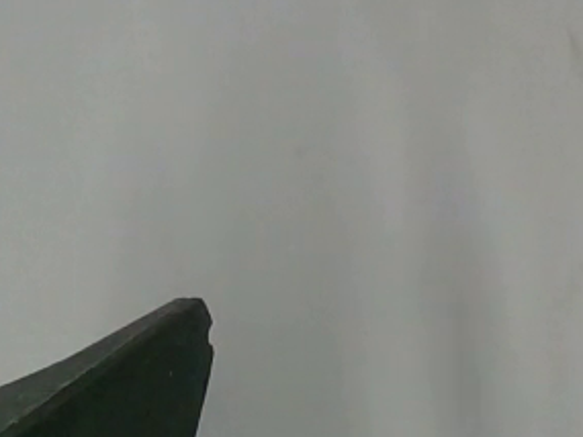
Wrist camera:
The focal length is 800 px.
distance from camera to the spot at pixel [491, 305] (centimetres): 33.5
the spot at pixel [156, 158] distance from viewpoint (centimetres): 39.0
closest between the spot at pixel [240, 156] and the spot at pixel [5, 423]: spot at pixel [5, 423]
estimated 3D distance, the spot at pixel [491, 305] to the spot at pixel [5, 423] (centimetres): 26.6
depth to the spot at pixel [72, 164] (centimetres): 39.8
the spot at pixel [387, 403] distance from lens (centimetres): 33.1
